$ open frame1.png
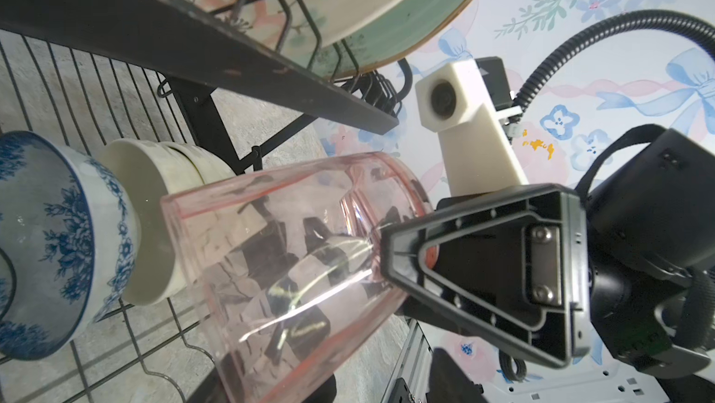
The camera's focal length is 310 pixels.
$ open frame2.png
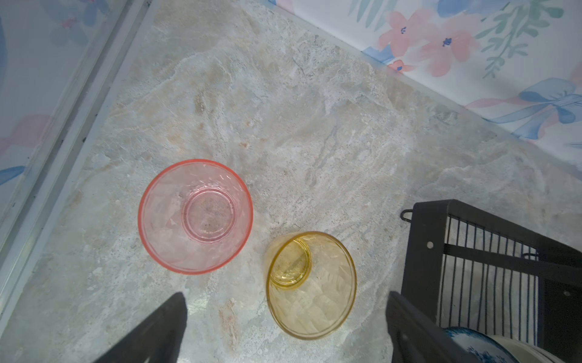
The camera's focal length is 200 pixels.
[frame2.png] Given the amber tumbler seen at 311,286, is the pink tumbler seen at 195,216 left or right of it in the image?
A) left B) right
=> A
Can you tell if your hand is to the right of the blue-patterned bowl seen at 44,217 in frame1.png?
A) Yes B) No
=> A
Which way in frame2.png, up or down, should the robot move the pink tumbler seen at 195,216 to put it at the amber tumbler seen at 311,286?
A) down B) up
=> A
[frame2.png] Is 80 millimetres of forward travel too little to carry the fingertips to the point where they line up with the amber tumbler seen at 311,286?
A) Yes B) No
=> A
